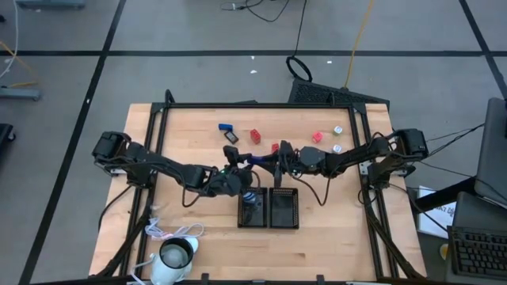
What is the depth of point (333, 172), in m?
0.82
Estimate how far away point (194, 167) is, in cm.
73.9
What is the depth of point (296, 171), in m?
0.83
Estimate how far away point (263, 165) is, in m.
0.85
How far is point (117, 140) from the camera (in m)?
0.69
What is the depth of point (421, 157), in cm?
66.2
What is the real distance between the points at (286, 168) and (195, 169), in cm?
29.3
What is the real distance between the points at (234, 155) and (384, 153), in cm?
43.3
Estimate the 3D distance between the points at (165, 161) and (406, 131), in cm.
67.7
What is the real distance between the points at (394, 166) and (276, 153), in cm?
37.4
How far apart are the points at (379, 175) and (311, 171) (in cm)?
25.5
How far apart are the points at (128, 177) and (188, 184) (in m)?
0.30
